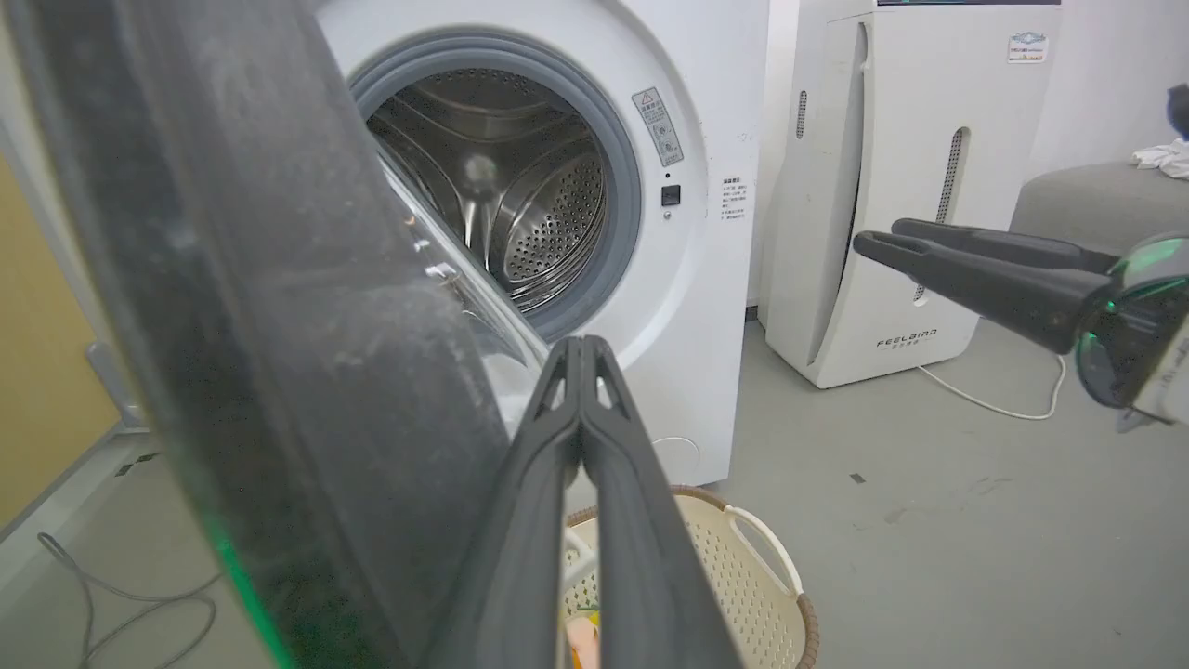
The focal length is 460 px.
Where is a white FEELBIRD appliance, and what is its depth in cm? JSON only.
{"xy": [893, 186], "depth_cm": 72.1}
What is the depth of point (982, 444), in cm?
76.5
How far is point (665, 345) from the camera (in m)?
0.575
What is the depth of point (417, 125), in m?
0.743
